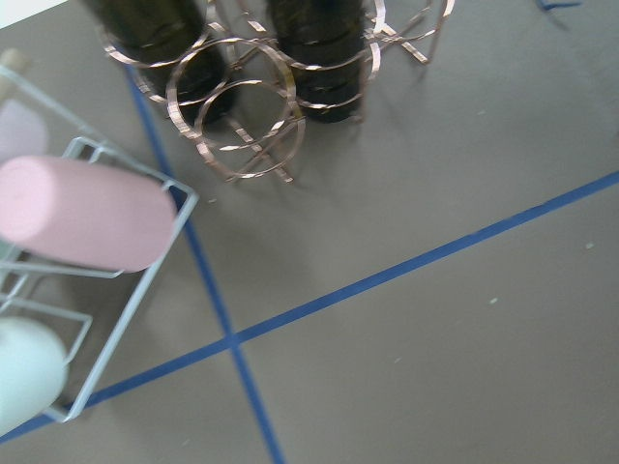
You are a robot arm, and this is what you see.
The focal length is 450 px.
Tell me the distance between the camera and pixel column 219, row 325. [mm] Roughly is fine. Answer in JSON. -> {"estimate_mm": 395}
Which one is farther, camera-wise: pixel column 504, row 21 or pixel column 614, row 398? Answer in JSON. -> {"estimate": "pixel column 504, row 21"}
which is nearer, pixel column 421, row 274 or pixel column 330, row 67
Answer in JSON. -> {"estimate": "pixel column 330, row 67"}
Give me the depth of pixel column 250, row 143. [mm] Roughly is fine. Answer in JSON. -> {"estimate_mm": 425}
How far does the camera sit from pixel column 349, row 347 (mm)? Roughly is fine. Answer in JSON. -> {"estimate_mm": 384}
